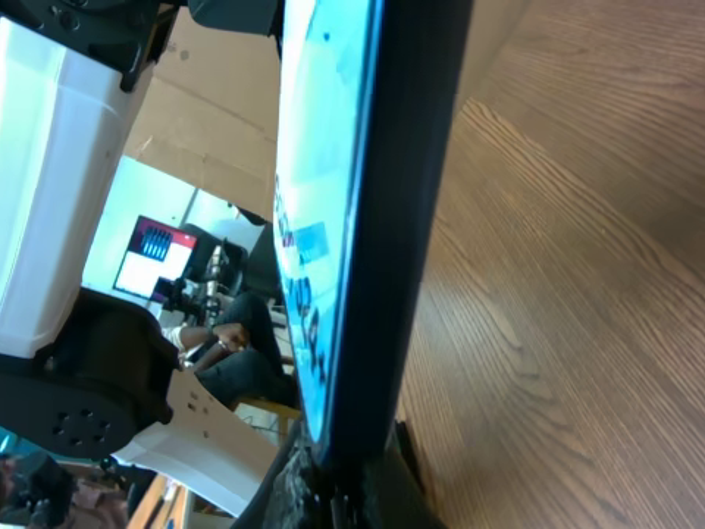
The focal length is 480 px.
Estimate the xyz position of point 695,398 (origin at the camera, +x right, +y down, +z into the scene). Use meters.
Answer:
(0.242, 0.095, 0.333)

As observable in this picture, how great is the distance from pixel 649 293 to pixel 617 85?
251 mm

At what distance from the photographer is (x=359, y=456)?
0.223ft

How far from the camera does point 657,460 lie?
1.117 feet

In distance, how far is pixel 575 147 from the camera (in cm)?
53.4

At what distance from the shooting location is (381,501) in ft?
0.198

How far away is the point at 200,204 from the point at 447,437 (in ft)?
10.751

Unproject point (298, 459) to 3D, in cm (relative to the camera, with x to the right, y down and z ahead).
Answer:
(-0.8, 2.9, 7.2)

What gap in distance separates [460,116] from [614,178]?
38.9 cm

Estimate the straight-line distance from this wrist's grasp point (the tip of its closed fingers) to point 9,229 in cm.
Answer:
23.0

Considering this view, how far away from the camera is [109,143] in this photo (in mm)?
230

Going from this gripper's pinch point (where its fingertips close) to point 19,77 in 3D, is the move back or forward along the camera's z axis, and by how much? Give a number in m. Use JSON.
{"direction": "forward", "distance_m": 0.110}

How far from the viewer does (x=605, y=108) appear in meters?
0.515

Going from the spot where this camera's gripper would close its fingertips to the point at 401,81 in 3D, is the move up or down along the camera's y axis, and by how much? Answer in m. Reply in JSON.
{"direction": "up", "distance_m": 0.049}

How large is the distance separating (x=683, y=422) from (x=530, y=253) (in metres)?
0.240

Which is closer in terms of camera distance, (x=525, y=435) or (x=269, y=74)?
(x=525, y=435)

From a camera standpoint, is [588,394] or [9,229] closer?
[9,229]

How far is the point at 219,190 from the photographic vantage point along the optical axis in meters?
0.833

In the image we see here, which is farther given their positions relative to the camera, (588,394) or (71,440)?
(588,394)

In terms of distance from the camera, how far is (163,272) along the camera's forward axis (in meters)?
3.004

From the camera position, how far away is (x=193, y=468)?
0.354m

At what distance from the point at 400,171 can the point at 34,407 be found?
324mm

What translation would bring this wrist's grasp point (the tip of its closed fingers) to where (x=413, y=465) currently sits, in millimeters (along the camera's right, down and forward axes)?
(74, 211, 487)

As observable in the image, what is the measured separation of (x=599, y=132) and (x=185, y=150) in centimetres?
62.0

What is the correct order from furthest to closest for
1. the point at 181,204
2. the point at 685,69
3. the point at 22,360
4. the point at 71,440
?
the point at 181,204
the point at 685,69
the point at 71,440
the point at 22,360

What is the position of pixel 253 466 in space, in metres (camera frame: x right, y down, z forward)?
(-0.079, 0.160, 0.378)

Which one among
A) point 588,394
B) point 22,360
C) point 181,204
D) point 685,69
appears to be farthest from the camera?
point 181,204
